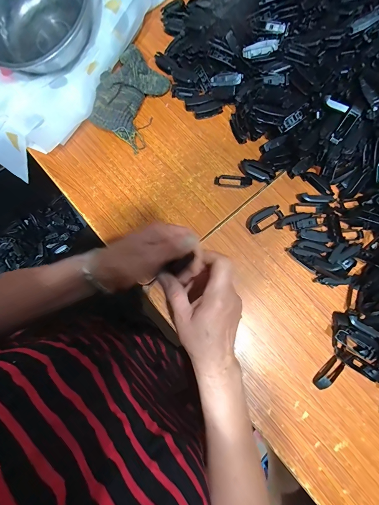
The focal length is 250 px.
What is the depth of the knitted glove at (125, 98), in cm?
41.3
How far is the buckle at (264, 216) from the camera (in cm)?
38.5
